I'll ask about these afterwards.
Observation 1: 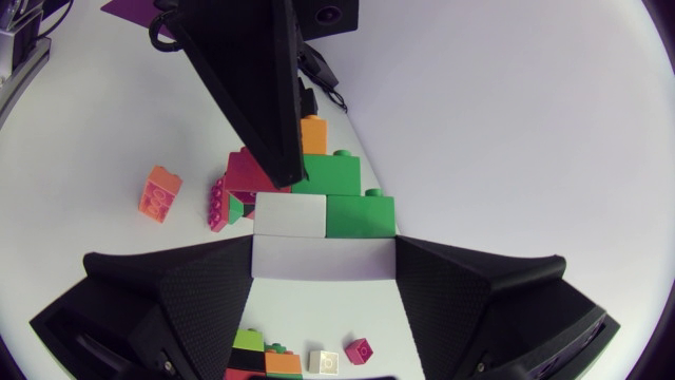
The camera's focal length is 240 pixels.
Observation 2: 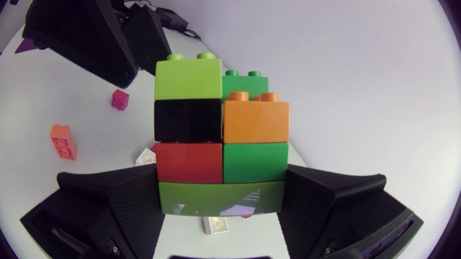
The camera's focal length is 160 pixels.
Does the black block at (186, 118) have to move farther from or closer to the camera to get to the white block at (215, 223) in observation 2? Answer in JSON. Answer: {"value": "farther"}
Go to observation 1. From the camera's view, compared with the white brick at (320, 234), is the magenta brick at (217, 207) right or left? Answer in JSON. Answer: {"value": "left"}
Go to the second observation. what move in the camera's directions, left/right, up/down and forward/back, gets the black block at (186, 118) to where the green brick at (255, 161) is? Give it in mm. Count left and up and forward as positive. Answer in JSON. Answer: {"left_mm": -34, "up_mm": -22, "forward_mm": 2}
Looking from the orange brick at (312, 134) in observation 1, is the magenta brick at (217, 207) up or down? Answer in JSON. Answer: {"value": "down"}
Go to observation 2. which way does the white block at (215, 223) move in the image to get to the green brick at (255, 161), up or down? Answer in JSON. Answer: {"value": "up"}
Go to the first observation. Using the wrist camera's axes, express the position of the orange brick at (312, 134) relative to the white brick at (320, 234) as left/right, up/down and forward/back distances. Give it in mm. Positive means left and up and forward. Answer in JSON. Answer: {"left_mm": 5, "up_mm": 49, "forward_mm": 12}
